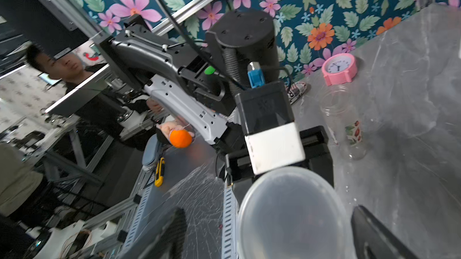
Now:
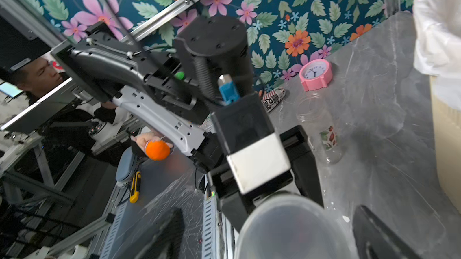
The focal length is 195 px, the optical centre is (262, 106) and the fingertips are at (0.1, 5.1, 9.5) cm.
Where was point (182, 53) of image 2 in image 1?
[213, 46]
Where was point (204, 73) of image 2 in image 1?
[232, 64]
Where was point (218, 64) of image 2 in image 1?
[246, 56]
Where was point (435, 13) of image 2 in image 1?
out of view
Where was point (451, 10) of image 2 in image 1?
out of view
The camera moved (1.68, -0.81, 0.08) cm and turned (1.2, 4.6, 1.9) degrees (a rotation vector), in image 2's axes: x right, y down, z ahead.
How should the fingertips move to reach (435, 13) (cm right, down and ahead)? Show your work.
Same point in image 1: out of view, so can't triangulate
Depth ≈ 17.7 cm
Right of the camera ≈ 15.7 cm
Down from the camera ≈ -8.0 cm
Offset = (right, down, depth) − fingertips = (15.7, -8.0, 17.7) − (0.1, 5.1, 9.5) = (15.6, -13.1, 8.2) cm
Would the fingertips close on that exact spot? no
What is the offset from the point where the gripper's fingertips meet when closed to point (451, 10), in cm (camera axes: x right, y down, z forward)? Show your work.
Same point in image 1: out of view, so can't triangulate
Depth ≈ 19.7 cm
Right of the camera ≈ 19.1 cm
Down from the camera ≈ -9.1 cm
Offset = (right, down, depth) − fingertips = (19.1, -9.1, 19.7) − (0.1, 5.1, 9.5) = (19.0, -14.2, 10.2) cm
Would the fingertips close on that exact spot? no
